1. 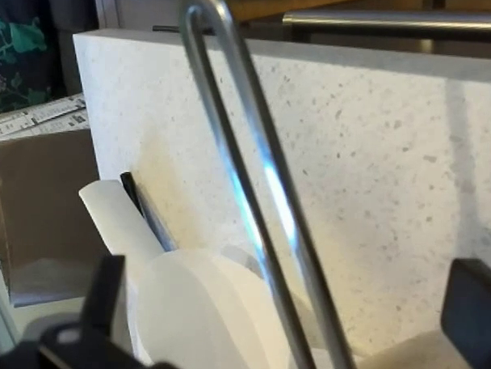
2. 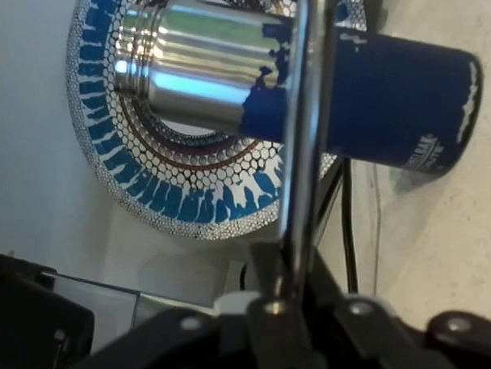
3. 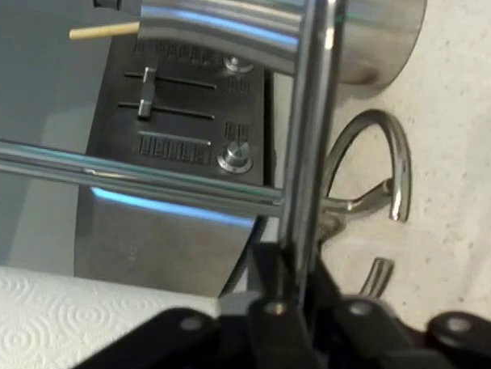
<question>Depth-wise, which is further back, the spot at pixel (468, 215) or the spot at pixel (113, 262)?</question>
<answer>The spot at pixel (113, 262)</answer>
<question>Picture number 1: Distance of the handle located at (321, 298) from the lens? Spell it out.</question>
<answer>Seventeen centimetres</answer>
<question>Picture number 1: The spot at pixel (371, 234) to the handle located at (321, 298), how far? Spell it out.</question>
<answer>Fourteen centimetres</answer>
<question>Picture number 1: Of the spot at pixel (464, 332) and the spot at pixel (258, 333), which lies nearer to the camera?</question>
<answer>The spot at pixel (464, 332)</answer>
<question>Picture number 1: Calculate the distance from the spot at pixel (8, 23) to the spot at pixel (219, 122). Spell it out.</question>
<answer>Two hundred ten centimetres</answer>
